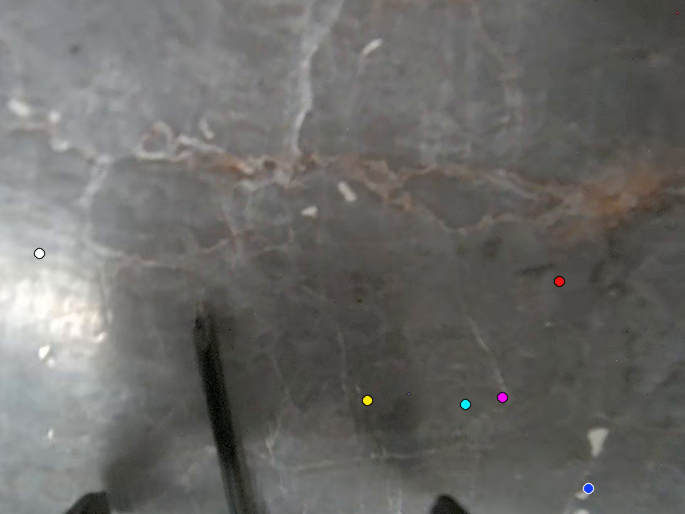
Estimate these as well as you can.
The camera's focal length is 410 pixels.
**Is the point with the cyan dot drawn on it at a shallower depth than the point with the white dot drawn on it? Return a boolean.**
False

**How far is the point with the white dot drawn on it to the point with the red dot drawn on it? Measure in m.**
0.101

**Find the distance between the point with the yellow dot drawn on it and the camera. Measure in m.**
0.092

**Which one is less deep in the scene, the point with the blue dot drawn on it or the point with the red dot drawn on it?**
point with the red dot drawn on it

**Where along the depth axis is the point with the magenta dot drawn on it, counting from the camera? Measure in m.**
0.099

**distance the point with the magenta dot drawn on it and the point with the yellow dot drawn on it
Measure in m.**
0.031

